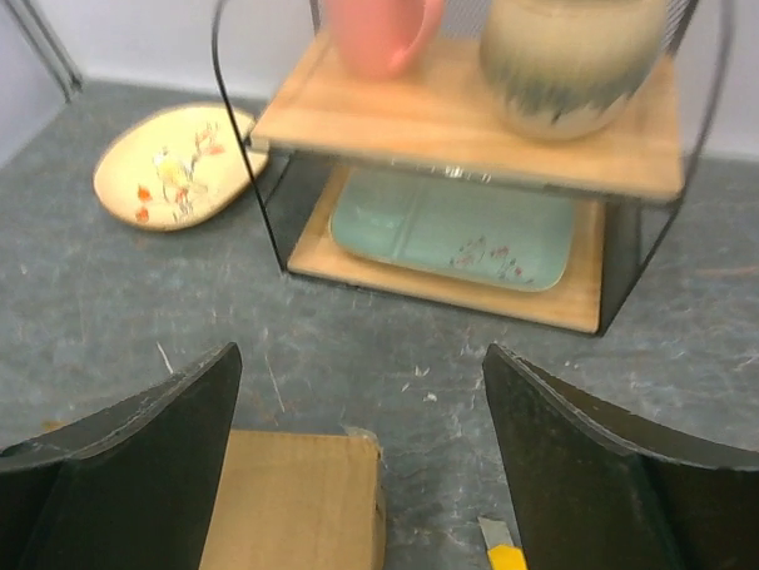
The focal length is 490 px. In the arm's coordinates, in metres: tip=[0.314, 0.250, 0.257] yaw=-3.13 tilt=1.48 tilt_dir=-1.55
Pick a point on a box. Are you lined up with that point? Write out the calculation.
Box: at (299, 504)
Going straight down, the gripper lands at: (400, 515)
Error right in the picture: about -0.049 m
Error up in the picture: about -0.013 m (measured in the arm's xy plane; from this camera angle, the point appears above the landing spot)
Picture right, in the arm's axes = (cos(yaw), sin(yaw)) = (cos(-3.13), sin(-3.13)) = (-1.000, -0.012)
Picture up, in the arm's axes = (-sin(yaw), cos(yaw)) = (0.012, -1.000)
Move = error right * picture right + error up * picture up = -0.049 * (-1.000, -0.012) + (-0.013) * (0.012, -1.000) = (0.049, 0.014) m
Goal = tip + move = (0.314, 0.250) + (0.049, 0.014) = (0.363, 0.264) m
Length of the move = sqrt(0.049^2 + 0.014^2) = 0.051 m
Lined up (within 0.02 m)? 0.051 >= 0.02, so no
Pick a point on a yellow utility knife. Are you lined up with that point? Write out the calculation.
Yellow utility knife: at (509, 561)
Going straight down, the gripper lands at: (400, 515)
Error right in the picture: about 0.071 m
Error up in the picture: about -0.032 m
Picture right, in the arm's axes = (cos(yaw), sin(yaw)) = (cos(-3.13), sin(-3.13)) = (-1.000, -0.012)
Picture up, in the arm's axes = (-sin(yaw), cos(yaw)) = (0.012, -1.000)
Move = error right * picture right + error up * picture up = 0.071 * (-1.000, -0.012) + (-0.032) * (0.012, -1.000) = (-0.071, 0.031) m
Goal = tip + move = (0.314, 0.250) + (-0.071, 0.031) = (0.243, 0.281) m
Length of the move = sqrt((-0.071)^2 + 0.031^2) = 0.077 m
Lined up (within 0.02 m)? 0.077 >= 0.02, so no
